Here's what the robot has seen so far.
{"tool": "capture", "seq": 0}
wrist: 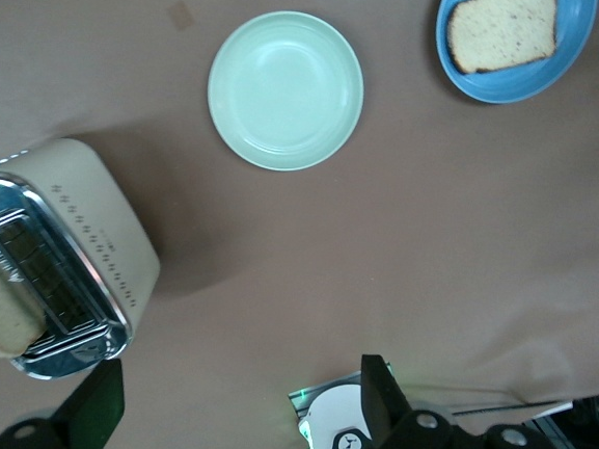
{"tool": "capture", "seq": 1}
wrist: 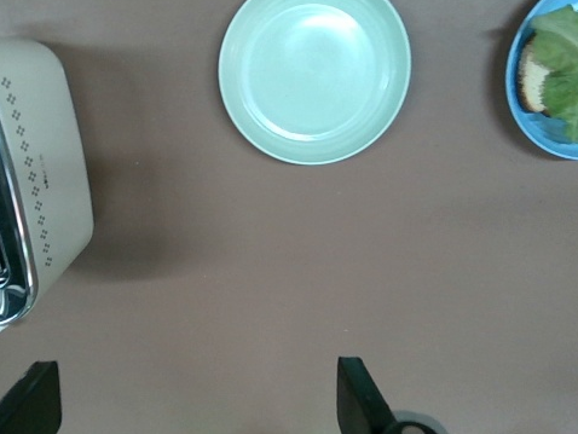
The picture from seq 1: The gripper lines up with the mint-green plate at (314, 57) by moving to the right.
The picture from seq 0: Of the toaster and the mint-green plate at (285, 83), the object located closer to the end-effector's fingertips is the toaster.
